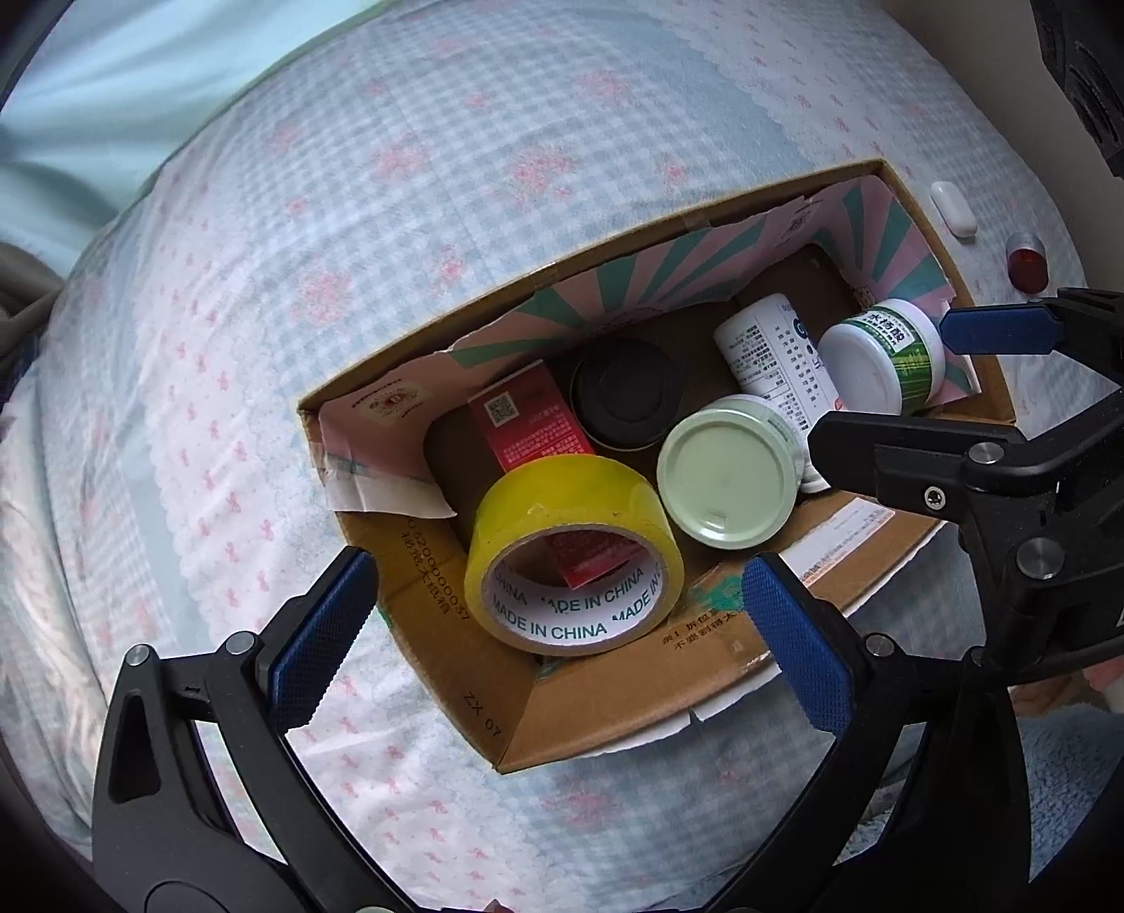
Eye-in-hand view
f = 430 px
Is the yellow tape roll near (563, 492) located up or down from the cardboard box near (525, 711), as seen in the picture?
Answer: up
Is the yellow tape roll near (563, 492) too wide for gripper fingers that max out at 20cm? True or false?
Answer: False.
